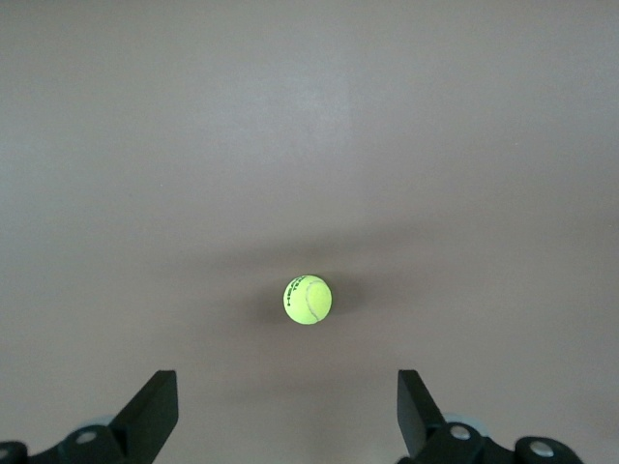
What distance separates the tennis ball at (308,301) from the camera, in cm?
48.6 cm

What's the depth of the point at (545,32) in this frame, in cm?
47.8 cm

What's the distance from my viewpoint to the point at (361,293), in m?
0.542 m

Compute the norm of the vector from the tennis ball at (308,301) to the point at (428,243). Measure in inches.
7.5 in

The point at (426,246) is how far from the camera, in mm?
530 mm

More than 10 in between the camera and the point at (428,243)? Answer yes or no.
yes

